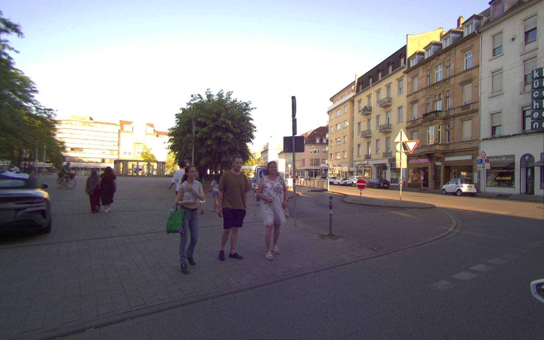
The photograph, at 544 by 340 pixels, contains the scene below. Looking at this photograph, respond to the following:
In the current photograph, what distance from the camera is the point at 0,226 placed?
5.55 m

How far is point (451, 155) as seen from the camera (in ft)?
104

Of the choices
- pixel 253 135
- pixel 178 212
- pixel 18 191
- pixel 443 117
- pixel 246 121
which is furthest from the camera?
pixel 443 117

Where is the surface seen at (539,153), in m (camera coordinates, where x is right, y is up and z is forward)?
(21.81, 1.44, 22.92)

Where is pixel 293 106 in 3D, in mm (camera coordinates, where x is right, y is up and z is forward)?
(527, 1749, 7776)

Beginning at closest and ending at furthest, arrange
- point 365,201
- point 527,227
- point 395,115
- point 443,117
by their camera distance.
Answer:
point 527,227
point 365,201
point 443,117
point 395,115

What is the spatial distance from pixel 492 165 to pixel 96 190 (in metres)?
30.4

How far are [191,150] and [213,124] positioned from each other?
2.35 m

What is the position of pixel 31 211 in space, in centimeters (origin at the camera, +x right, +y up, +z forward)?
(-509, -79, 584)

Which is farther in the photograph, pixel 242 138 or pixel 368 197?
pixel 242 138

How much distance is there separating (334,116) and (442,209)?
54.1 meters

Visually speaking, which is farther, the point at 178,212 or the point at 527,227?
the point at 527,227

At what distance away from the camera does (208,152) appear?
777 inches

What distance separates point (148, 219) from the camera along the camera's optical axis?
8480mm

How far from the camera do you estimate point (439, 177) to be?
109ft

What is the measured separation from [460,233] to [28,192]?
10.4 metres

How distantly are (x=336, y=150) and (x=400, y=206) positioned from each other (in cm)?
5303

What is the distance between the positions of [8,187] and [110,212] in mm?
3852

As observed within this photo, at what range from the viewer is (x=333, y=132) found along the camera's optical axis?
212 feet

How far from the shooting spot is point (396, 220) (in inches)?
381

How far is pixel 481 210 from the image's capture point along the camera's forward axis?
12423 millimetres

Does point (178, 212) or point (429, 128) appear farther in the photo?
point (429, 128)

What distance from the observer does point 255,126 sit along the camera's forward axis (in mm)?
19885
